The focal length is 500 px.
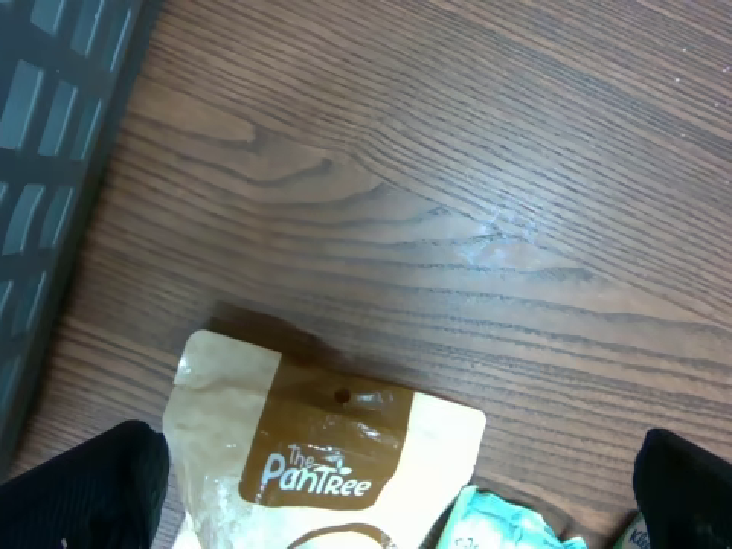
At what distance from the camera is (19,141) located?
6.23 inches

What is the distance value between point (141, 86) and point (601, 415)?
291mm

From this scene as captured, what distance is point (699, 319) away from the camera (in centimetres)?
25.6

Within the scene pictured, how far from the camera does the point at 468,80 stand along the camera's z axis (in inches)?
9.62

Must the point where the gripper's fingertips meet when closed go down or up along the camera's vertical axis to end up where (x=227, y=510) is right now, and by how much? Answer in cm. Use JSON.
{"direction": "down", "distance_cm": 7.0}

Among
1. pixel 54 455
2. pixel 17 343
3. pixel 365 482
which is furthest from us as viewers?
pixel 54 455

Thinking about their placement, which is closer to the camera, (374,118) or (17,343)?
(17,343)

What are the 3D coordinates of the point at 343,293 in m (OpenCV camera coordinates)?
(-0.011, 0.010, 0.255)

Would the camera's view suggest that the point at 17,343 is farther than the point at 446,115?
No

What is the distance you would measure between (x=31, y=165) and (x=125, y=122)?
86 mm

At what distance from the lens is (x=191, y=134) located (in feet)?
0.810

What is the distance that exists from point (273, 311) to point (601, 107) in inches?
7.76

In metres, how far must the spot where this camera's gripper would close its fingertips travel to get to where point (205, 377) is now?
0.160

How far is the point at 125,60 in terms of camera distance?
20.8cm

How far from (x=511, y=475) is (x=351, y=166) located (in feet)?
0.607

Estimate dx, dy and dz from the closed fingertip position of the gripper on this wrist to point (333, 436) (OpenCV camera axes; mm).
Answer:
(-20, 42, 136)

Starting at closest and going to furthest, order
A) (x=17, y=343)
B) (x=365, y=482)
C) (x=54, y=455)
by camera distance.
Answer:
(x=17, y=343) < (x=365, y=482) < (x=54, y=455)

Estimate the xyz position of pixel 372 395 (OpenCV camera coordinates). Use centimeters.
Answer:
(0.4, 5.9, 24.3)

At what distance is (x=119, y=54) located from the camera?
0.199 metres

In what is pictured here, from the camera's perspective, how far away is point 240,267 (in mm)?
253

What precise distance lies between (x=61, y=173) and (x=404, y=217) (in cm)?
14.6

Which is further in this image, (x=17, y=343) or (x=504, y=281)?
(x=504, y=281)

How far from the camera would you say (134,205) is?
0.821ft

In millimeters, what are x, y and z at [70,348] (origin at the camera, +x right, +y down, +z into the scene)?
(-148, 37, 257)

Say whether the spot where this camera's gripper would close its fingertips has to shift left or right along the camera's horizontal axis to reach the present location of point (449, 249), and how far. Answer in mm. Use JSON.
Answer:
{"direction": "right", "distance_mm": 38}

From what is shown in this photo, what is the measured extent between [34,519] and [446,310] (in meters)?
0.207

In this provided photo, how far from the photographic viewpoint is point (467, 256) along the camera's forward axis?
253 mm
